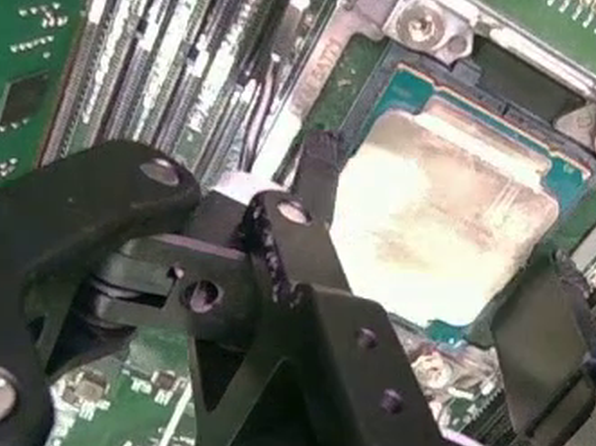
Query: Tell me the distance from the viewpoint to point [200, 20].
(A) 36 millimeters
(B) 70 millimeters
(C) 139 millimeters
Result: C
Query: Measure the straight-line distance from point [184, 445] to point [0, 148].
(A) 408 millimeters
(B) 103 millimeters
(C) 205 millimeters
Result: B
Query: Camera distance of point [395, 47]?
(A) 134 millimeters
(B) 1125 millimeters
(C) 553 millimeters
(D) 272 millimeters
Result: A
